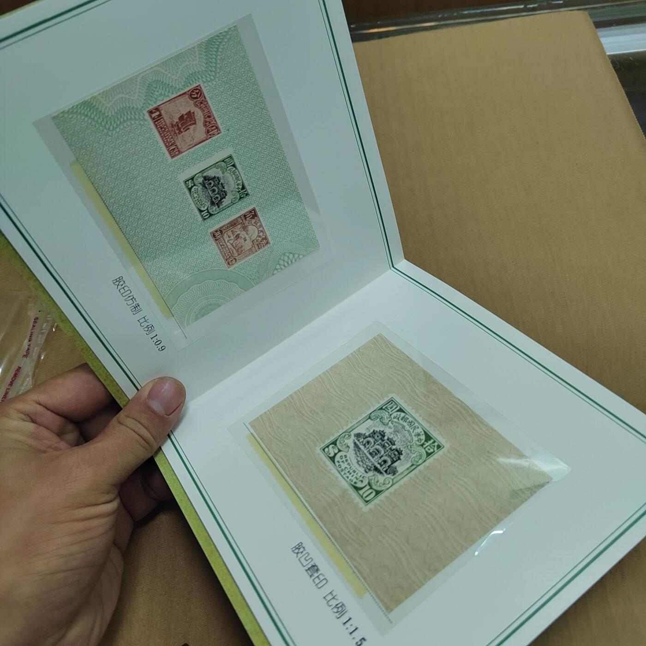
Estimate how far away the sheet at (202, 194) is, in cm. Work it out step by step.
Endpoints: (144, 69), (256, 287)
Physical size ≈ 9.5 cm
Apparent size = √((256 - 144)² + (287 - 69)²) = 245 px
Focal length ≈ 570 px
Depth = focal length · physical size / apparent size = 570 · 9.5 / 245 = 22.1 cm
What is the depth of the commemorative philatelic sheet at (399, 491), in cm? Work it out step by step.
Endpoints: (317, 375), (462, 555)
Physical size ≈ 8.8 cm
Apparent size = √((462 - 317)² + (555 - 375)²) = 231 px
Depth = focal length · physical size / apparent size = 570 · 8.8 / 231 = 21.7 cm
